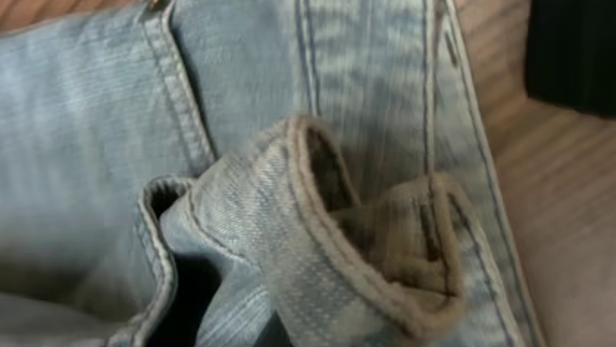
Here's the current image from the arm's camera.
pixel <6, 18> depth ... 20 cm
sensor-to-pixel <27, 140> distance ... 20 cm
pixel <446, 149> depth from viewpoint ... 15 cm
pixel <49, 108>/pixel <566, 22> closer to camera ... pixel <566, 22>
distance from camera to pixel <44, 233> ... 21 cm
